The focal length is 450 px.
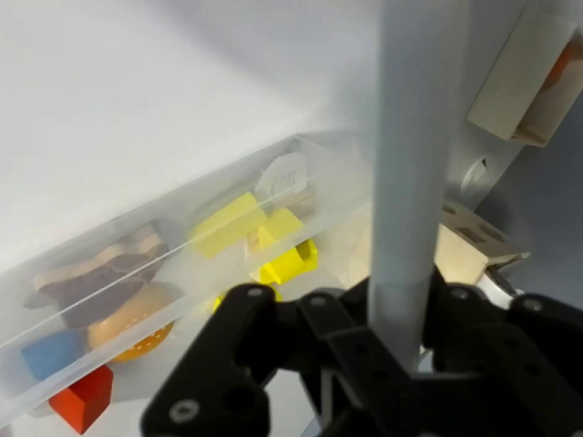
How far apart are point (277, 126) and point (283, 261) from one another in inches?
4.94

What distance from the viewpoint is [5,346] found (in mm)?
313

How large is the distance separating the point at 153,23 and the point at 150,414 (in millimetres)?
230

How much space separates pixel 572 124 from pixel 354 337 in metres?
0.744

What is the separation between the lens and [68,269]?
1.010 ft

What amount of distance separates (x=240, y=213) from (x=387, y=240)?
0.255 m

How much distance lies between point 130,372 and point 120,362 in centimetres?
2.1

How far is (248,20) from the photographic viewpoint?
29.0 centimetres

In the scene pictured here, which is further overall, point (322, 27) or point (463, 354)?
point (322, 27)

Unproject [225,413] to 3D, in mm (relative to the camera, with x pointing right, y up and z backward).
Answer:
(-12, -37, -86)

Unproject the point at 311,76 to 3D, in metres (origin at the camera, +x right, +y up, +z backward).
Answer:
(0.016, 0.112, -0.351)

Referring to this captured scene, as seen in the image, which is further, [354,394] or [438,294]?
[438,294]

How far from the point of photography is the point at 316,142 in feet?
1.315

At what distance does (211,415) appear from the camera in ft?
0.278

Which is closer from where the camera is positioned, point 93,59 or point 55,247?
point 93,59

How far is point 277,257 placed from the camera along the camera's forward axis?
404mm

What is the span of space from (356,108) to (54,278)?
277 mm

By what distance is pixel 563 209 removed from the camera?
0.683 m

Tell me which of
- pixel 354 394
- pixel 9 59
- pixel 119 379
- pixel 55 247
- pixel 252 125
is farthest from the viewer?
pixel 119 379

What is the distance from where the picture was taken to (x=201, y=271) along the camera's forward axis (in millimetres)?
387

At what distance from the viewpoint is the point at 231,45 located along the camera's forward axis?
0.294m

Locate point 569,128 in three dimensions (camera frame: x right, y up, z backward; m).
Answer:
(0.443, 0.143, -0.681)

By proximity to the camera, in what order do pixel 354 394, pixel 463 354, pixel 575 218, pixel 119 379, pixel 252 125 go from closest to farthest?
pixel 354 394, pixel 463 354, pixel 252 125, pixel 119 379, pixel 575 218
